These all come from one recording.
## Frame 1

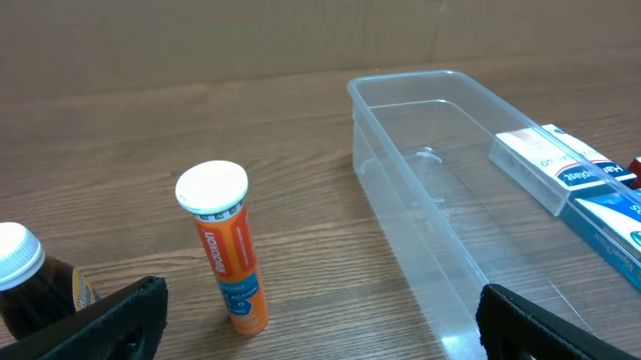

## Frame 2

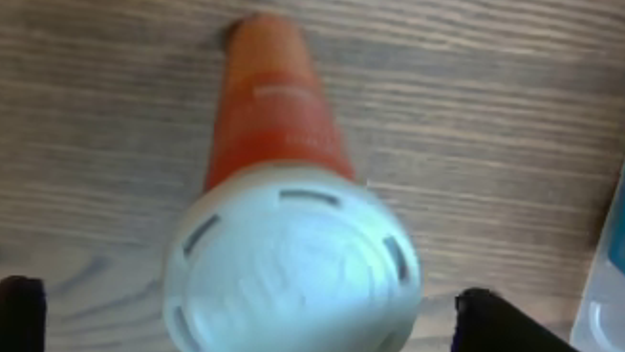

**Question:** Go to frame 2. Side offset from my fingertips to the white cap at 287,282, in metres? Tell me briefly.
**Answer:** Roughly 0.006 m right.

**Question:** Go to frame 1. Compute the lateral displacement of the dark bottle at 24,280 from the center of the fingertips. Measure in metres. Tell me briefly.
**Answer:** About 0.148 m left, I think.

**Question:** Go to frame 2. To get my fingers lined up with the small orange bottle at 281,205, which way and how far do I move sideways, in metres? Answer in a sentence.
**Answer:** I'd say 0.005 m right.

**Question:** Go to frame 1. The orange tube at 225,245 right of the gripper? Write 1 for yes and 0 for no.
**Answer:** 0

